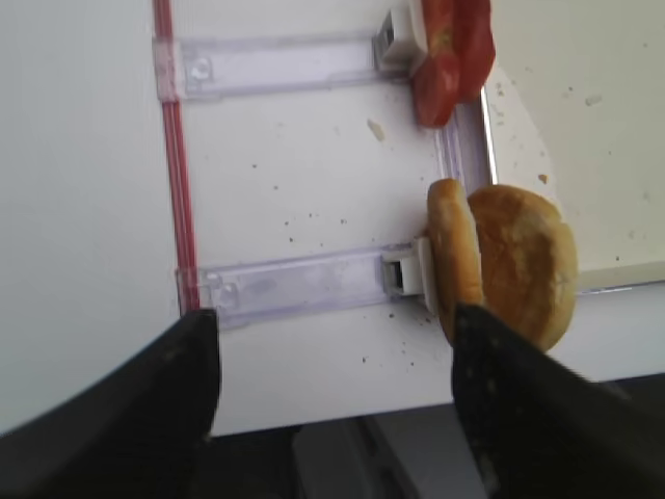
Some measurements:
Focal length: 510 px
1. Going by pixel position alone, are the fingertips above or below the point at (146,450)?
Above.
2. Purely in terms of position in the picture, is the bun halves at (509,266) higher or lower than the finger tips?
Higher.
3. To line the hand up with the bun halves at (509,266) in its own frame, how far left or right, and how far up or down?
Right by 87 mm and down by 41 mm.
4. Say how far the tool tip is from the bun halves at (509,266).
158 mm.
